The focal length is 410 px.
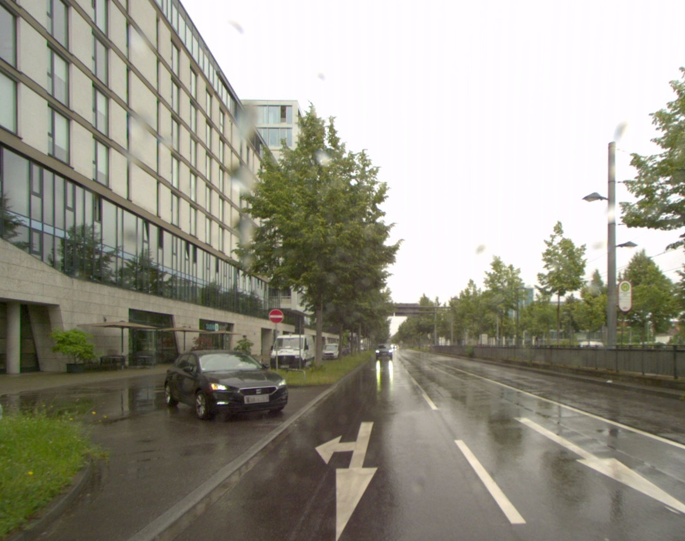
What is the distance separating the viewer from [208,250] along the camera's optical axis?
4023 cm

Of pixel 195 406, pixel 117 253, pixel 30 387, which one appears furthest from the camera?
pixel 117 253

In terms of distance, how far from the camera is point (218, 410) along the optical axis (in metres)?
7.94

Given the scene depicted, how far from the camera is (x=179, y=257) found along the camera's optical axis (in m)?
35.4

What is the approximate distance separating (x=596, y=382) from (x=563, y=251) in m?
7.72

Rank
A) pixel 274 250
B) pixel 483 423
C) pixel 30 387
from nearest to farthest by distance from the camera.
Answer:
pixel 483 423, pixel 30 387, pixel 274 250

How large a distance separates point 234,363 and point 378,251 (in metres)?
10.9

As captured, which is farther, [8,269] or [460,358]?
[460,358]

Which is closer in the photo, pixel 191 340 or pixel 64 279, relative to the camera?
pixel 64 279

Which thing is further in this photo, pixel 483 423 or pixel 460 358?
pixel 460 358

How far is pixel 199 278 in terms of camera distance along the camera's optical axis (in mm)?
38362

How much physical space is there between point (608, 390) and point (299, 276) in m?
14.1

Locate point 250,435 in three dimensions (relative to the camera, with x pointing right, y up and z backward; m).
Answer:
(-1.67, -3.05, -7.46)

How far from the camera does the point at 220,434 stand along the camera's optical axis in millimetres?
7521

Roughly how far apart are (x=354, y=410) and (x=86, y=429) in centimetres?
577

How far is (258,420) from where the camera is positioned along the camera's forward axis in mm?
8764

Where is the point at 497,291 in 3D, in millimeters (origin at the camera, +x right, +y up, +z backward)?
(11345, -1454, -28828)

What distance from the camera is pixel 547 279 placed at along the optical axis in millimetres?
18724

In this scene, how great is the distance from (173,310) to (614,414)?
30320 mm

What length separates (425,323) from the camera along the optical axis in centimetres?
7569

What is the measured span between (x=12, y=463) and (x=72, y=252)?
21570 mm

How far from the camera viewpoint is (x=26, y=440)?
591 centimetres

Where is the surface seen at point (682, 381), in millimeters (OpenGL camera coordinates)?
(9033, -2854, -9495)
